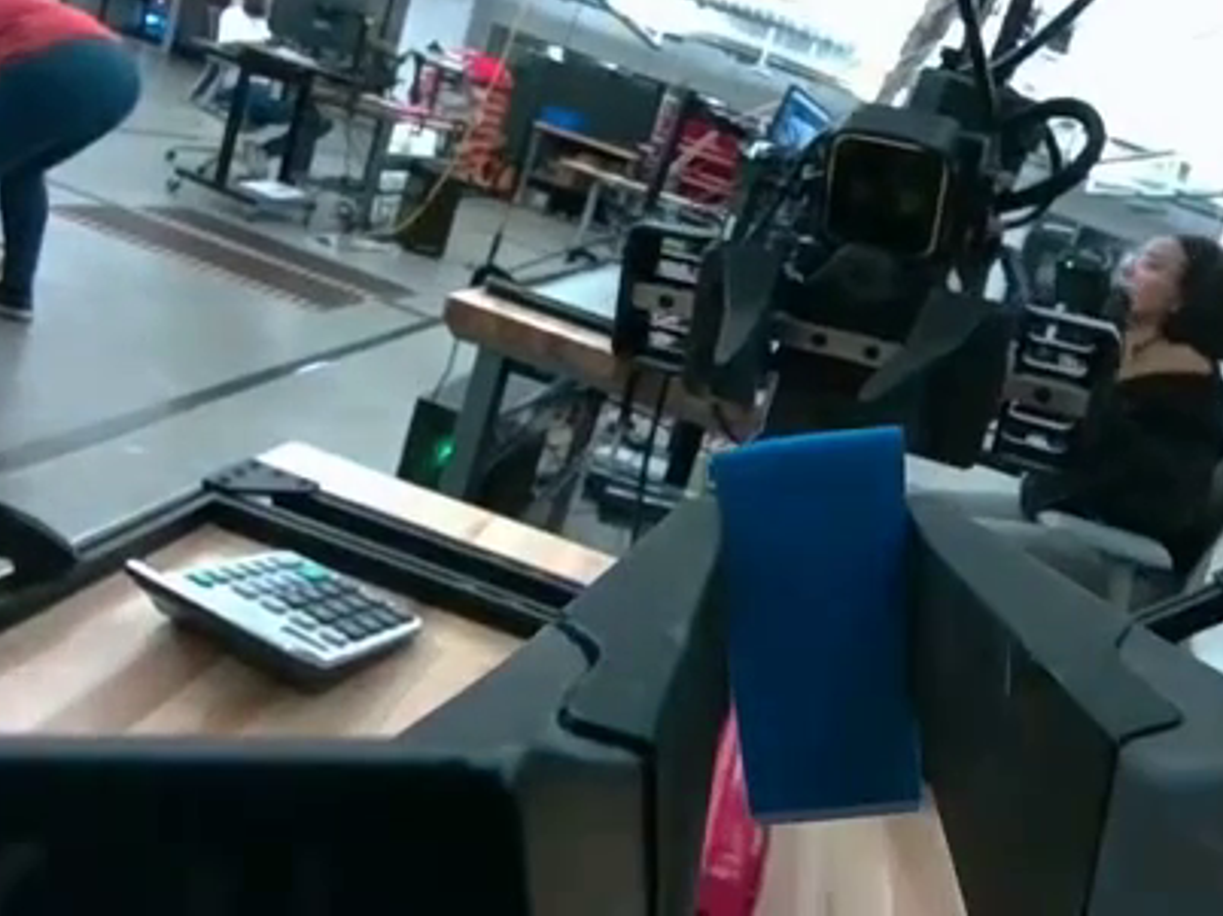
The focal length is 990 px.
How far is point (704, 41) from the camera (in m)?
5.196
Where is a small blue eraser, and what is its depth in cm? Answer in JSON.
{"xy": [813, 524], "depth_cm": 9.9}
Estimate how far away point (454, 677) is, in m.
0.626
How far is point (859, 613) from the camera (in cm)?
9.9
